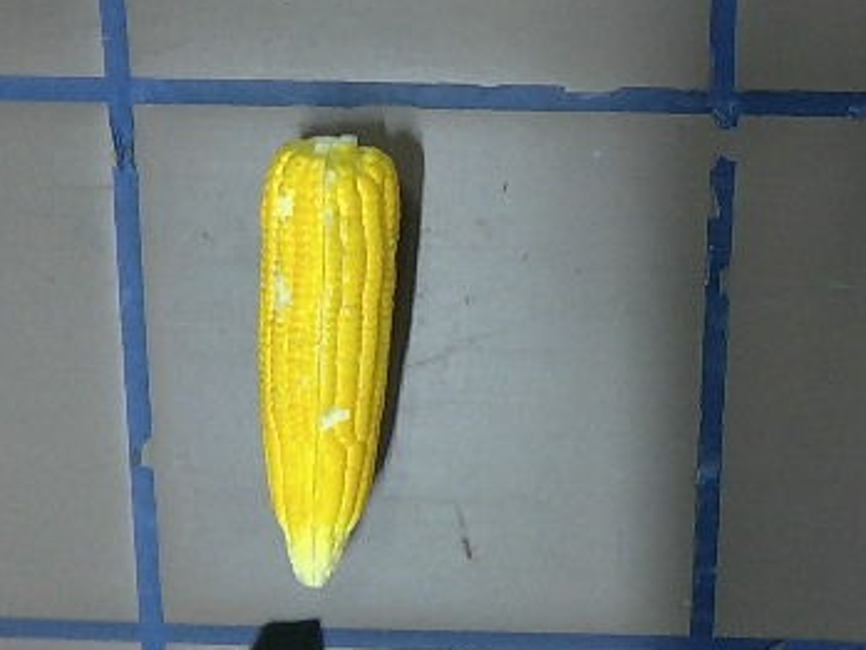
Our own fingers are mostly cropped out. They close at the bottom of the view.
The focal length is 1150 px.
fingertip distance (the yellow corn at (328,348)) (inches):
11
